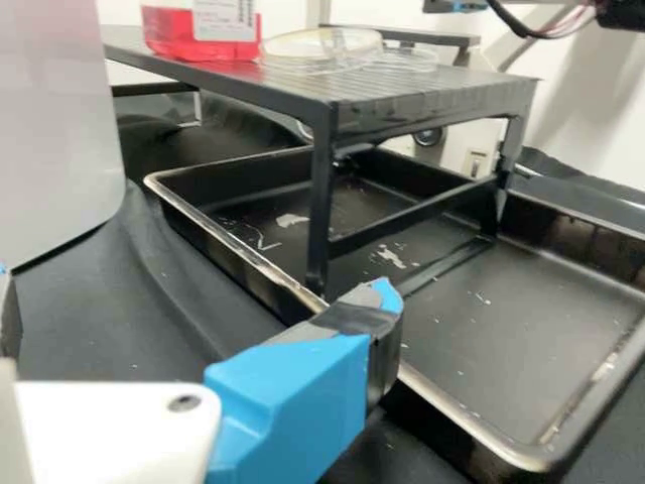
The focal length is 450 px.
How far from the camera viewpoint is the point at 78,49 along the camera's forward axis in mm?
334

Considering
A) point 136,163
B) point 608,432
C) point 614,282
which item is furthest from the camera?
point 136,163

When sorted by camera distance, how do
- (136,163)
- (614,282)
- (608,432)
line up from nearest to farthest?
(608,432) < (614,282) < (136,163)

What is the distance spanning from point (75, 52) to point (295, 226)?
0.725 ft

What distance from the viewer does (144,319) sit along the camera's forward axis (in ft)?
0.960

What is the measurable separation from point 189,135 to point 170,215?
1.081ft

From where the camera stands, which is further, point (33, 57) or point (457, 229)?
point (457, 229)

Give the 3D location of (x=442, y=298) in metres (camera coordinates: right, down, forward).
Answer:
(0.092, 0.042, 0.339)

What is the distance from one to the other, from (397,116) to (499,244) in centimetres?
21.8

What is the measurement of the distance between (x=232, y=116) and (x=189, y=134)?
8.0cm

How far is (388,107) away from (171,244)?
9.00 inches

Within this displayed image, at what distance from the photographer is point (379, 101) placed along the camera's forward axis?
0.243 m

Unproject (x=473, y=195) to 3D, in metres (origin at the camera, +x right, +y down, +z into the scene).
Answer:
(0.127, -0.040, 0.377)

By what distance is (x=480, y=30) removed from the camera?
0.713 metres

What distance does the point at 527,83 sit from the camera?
358mm

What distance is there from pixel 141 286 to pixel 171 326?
0.164 ft

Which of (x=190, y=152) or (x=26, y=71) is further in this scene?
(x=190, y=152)

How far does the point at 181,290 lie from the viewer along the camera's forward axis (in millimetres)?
300

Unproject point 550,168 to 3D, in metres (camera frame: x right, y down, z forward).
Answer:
(0.314, -0.102, 0.620)

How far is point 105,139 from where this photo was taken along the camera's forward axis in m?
0.375

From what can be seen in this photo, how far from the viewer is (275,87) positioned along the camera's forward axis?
249 millimetres

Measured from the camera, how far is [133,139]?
0.615 meters

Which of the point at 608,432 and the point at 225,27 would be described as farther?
the point at 225,27
